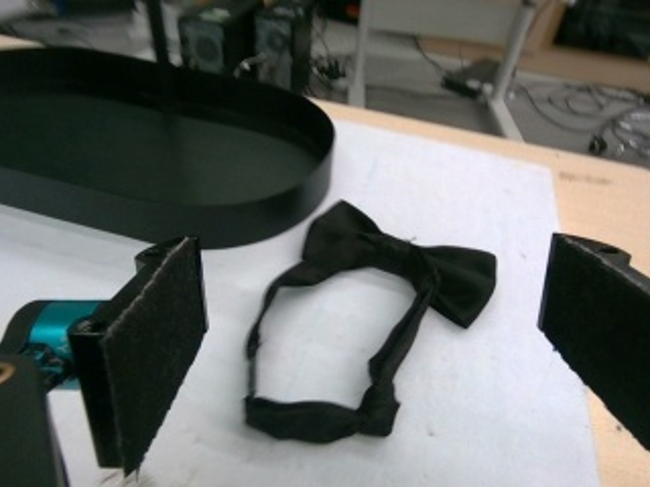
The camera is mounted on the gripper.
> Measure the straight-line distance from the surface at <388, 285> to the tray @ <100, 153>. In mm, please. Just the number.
212
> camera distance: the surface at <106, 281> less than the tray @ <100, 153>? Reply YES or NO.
YES
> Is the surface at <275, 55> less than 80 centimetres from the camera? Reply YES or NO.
NO
